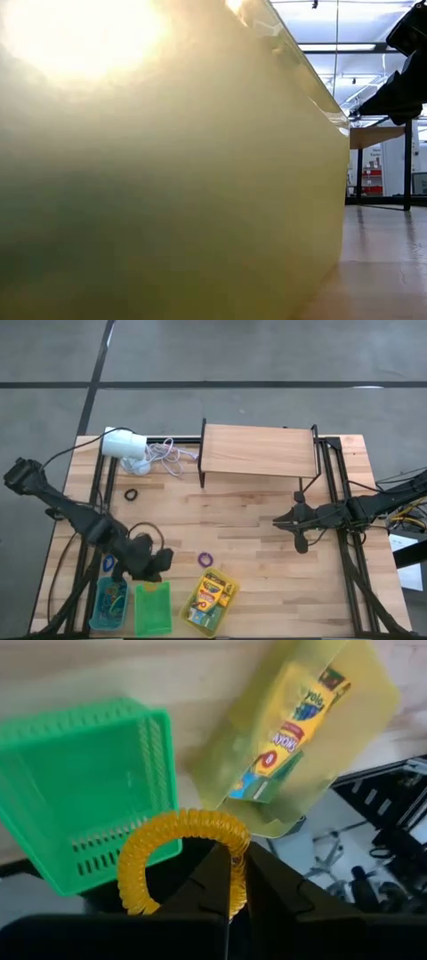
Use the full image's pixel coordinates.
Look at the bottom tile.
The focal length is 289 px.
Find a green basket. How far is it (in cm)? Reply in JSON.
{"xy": [76, 800], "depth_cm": 25.9}
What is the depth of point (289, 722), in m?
0.263
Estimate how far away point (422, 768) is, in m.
0.524
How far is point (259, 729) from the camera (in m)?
0.239
